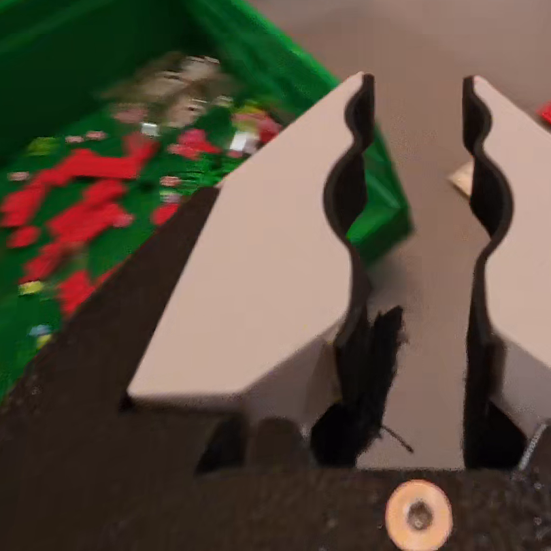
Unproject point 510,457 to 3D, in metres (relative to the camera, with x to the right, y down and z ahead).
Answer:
(0.103, 0.076, 0.243)

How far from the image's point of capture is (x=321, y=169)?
99mm

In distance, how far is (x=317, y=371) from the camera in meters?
0.07

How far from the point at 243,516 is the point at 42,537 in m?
0.02

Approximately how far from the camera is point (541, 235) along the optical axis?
0.08 metres

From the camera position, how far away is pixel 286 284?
82 millimetres

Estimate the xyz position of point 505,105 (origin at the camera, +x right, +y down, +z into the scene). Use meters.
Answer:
(0.049, -0.036, 0.105)

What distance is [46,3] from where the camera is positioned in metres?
0.40

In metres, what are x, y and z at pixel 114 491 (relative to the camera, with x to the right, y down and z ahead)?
(-0.014, 0.020, 0.067)

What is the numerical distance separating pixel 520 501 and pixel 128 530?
35 mm

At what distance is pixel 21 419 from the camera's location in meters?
0.07

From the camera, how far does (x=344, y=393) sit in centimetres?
26.0

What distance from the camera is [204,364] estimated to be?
75mm

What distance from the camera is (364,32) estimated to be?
40.8 centimetres
